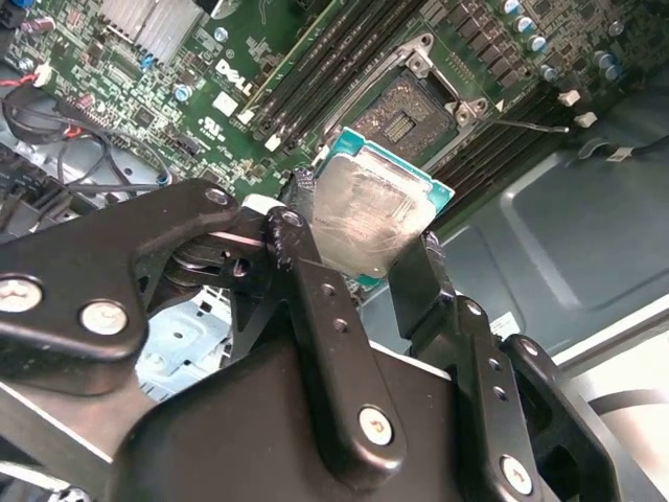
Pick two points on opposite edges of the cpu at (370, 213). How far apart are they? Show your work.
Actual span ~ 4.1 cm
Edge pixels: (315, 179), (411, 239)
Span in the image = sqrt((411 - 315)**2 + (239 - 179)**2) = 113 px
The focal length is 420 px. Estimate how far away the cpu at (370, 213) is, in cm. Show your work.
Distance = focal length * actual span / span in the image = 420 * 4.1 / 113 = 15.2 cm
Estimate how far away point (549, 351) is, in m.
0.199
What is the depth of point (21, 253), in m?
0.063
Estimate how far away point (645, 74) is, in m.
0.256
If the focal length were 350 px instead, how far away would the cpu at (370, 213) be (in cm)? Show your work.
Distance = focal length * actual span / span in the image = 350 * 4.1 / 113 = 12.7 cm
